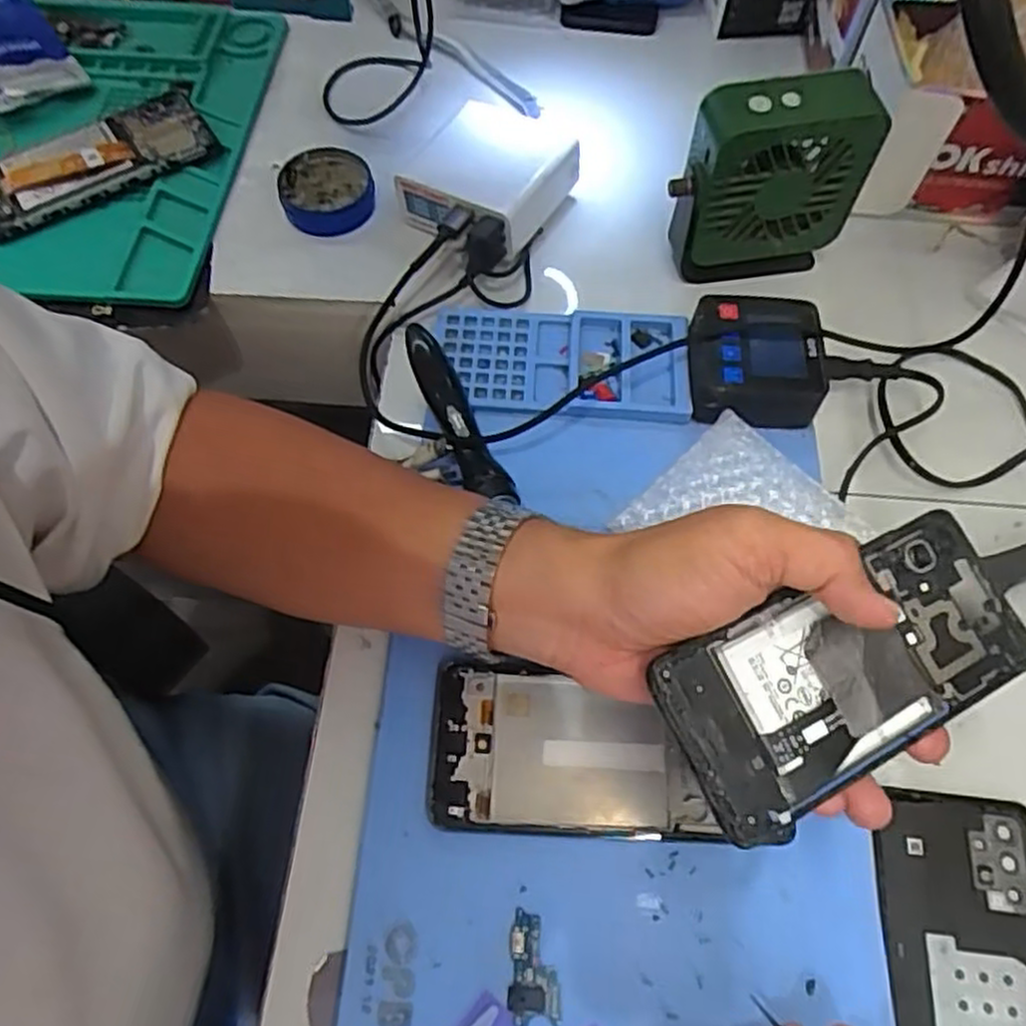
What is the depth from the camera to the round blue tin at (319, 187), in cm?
50.3
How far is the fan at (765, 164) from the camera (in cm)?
44.2
